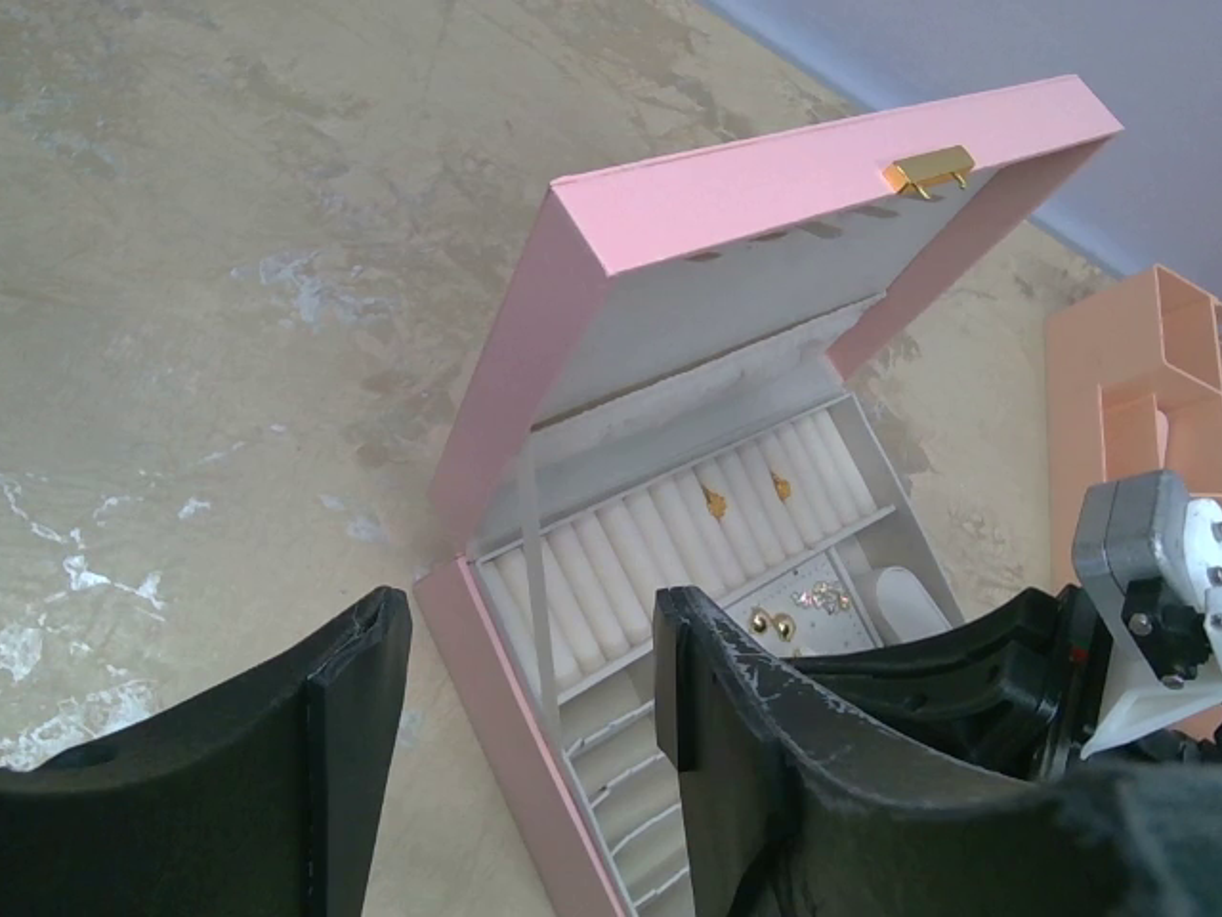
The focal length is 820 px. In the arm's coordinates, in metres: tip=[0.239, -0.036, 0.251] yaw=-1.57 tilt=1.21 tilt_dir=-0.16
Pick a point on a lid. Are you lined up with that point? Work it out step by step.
Lid: at (705, 247)
Spot straight below the gripper: (341, 694)
Error right in the image ≈ 0.036 m
Error up in the image ≈ 0.084 m
Image right, in the arm's axes = (cos(yaw), sin(yaw)) = (cos(-1.57), sin(-1.57)) = (0.001, -1.000)
Image up, in the arm's axes = (-sin(yaw), cos(yaw)) = (1.000, 0.001)
Move = error right × image right + error up × image up = 0.036 × (0.001, -1.000) + 0.084 × (1.000, 0.001) = (0.084, -0.036) m
Target = tip + move = (0.239, -0.036) + (0.084, -0.036) = (0.323, -0.072) m
Distance to move = √(0.084² + (-0.036)²) = 0.091 m
Lined up (within 0.02 m)? 0.091 ≥ 0.02, so no
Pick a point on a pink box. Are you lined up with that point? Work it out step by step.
Pink box: at (699, 396)
Spot straight below the gripper: (341, 694)
Error right in the image ≈ 0.122 m
Error up in the image ≈ 0.122 m
Image right, in the arm's axes = (cos(yaw), sin(yaw)) = (cos(-1.57), sin(-1.57)) = (0.001, -1.000)
Image up, in the arm's axes = (-sin(yaw), cos(yaw)) = (1.000, 0.001)
Move = error right × image right + error up × image up = 0.122 × (0.001, -1.000) + 0.122 × (1.000, 0.001) = (0.122, -0.122) m
Target = tip + move = (0.239, -0.036) + (0.122, -0.122) = (0.361, -0.158) m
Distance to move = √(0.122² + (-0.122)²) = 0.173 m
Lined up (within 0.02 m)? 0.173 ≥ 0.02, so no
